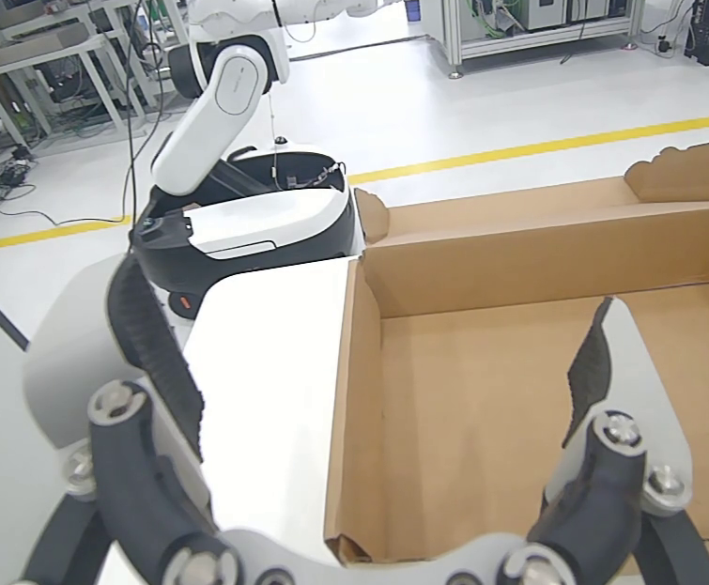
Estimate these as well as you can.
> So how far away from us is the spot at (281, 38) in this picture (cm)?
117.8 centimetres
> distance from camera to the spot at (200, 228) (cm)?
132.6 centimetres
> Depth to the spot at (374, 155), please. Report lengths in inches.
86.4 inches
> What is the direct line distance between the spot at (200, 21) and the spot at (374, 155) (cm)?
131.5 centimetres
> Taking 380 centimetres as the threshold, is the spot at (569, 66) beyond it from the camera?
no
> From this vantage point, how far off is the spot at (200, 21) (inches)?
37.7 inches
